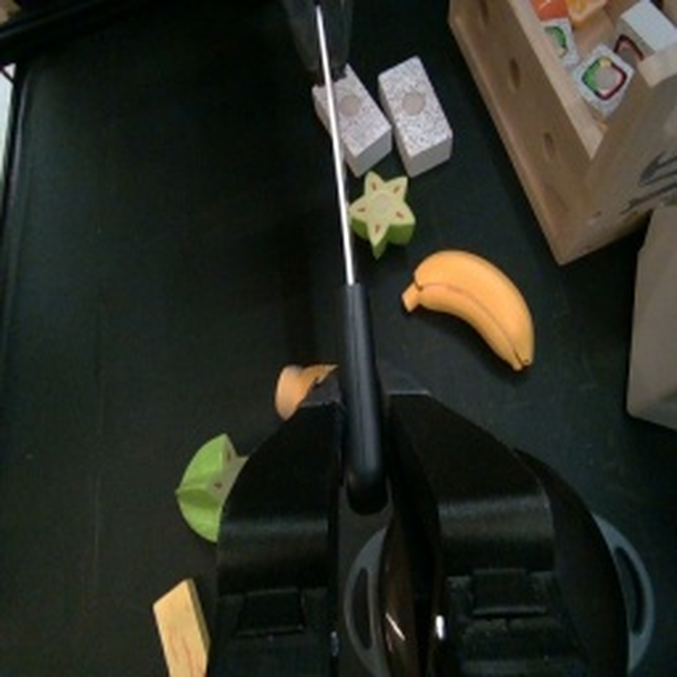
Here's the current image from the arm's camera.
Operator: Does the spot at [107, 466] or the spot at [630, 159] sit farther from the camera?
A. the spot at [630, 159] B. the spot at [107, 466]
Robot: B
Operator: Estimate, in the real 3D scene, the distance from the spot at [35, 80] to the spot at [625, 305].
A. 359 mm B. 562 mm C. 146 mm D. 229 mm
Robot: B
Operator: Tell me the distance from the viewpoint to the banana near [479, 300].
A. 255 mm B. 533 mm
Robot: A
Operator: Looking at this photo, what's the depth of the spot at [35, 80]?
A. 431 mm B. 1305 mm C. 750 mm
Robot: A
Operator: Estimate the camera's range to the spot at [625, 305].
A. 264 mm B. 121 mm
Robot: A
